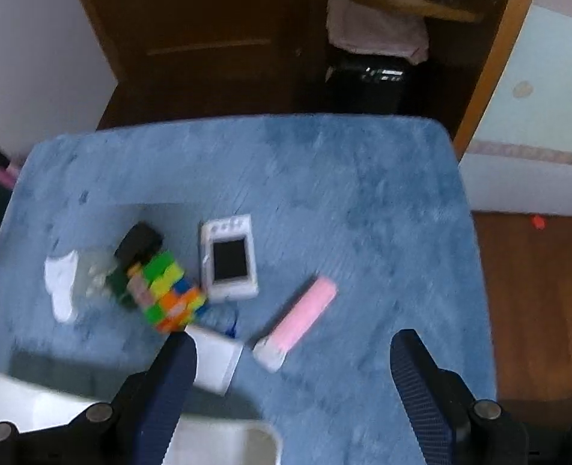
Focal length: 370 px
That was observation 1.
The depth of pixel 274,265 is 39.3 cm.
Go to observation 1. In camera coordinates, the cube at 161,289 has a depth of 33.5 cm.
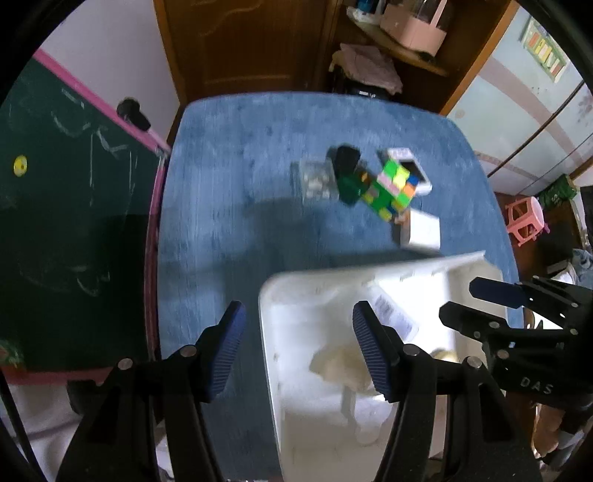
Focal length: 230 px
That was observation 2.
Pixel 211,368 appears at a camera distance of 6.7 cm.
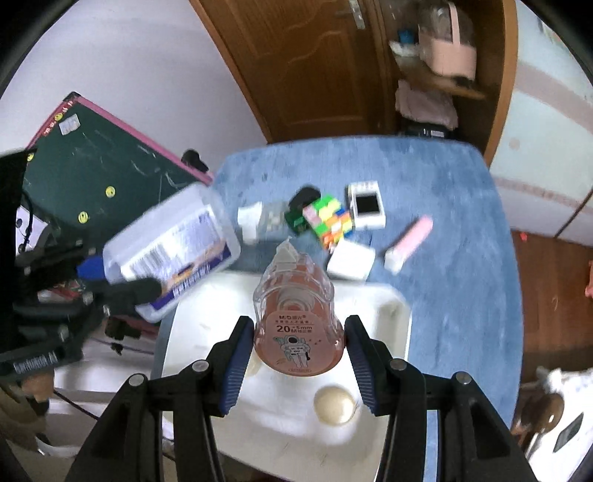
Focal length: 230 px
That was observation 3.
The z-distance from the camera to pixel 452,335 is 25.3 cm.
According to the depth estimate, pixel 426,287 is 29.4 cm from the camera.
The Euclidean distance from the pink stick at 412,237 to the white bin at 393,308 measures 11.2 cm.
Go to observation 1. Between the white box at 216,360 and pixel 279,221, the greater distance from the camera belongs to pixel 279,221.
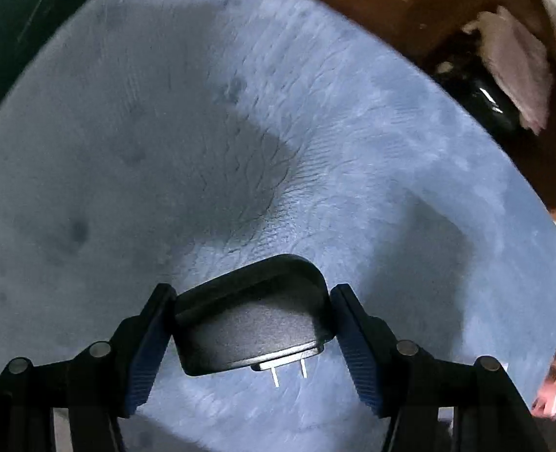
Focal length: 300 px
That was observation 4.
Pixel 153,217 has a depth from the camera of 17.2 cm.
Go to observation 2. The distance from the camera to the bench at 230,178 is 30.6 cm.
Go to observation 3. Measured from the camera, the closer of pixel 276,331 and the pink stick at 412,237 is pixel 276,331.
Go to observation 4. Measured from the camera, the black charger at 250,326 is 9.6 cm away.
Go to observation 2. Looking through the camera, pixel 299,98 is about 37.4 cm away.
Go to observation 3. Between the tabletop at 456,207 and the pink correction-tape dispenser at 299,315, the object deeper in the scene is the tabletop.
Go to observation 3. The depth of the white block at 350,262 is 31.5 cm.
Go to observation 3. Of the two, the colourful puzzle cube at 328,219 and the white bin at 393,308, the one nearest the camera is the white bin.
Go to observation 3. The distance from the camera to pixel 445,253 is 30.2 cm.
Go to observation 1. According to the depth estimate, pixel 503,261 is 105.8 cm from the camera.
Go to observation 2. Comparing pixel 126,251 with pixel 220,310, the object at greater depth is pixel 126,251.
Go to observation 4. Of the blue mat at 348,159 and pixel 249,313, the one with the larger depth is the blue mat at 348,159.
